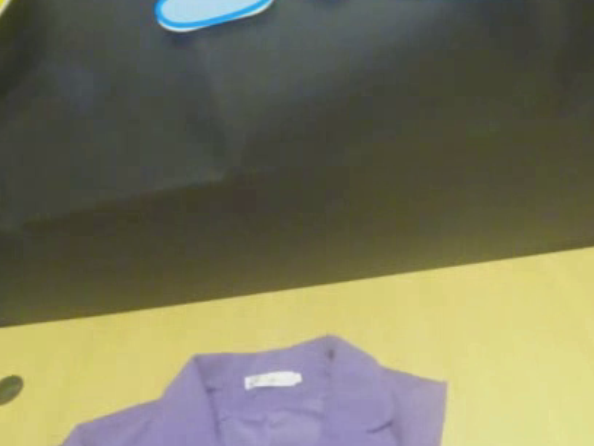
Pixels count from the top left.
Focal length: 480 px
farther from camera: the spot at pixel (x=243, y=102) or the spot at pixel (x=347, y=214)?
the spot at pixel (x=347, y=214)

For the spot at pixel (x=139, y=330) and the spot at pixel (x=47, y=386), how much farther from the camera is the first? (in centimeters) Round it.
9cm

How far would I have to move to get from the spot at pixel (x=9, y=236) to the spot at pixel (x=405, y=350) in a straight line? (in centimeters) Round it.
54cm

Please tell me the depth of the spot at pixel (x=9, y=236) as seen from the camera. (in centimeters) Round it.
56cm

